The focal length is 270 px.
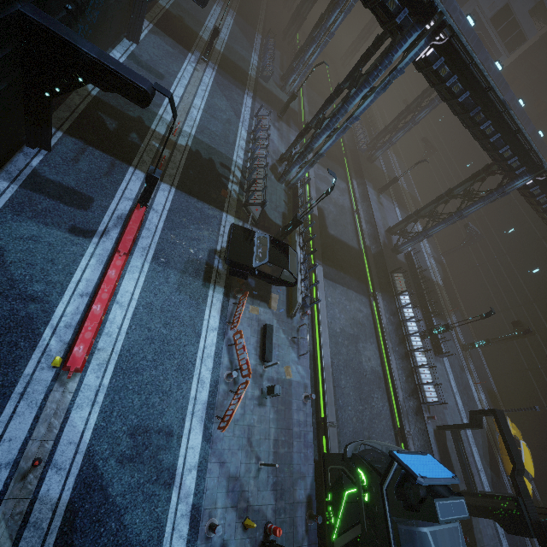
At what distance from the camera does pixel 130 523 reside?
7828mm

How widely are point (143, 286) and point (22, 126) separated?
25.1ft

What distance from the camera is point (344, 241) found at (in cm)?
2467

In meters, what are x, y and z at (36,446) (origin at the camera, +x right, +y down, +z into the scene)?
(-6.43, 4.69, 7.42)

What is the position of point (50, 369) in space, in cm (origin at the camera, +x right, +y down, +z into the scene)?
(-677, 293, 832)

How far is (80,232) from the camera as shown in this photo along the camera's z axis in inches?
418

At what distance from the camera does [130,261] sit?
11.3 meters

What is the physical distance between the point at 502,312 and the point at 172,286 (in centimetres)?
3331

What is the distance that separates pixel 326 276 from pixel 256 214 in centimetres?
742

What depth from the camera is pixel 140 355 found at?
991 centimetres

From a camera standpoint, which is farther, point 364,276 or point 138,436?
point 364,276

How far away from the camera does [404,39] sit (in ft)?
44.1

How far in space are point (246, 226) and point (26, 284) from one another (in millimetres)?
10348

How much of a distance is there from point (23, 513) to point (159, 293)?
7.02m

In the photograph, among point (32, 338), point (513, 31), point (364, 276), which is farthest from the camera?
point (513, 31)

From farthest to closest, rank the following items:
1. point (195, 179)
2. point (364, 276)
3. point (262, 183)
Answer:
point (364, 276) > point (262, 183) > point (195, 179)

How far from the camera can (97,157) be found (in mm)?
12531

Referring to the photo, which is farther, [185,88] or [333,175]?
[185,88]

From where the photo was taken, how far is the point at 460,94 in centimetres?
1535

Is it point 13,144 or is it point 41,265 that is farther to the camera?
point 13,144

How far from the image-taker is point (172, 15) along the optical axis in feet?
74.0

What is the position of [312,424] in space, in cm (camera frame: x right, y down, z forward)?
(197, 765, 1388)

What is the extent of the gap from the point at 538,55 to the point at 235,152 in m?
67.4
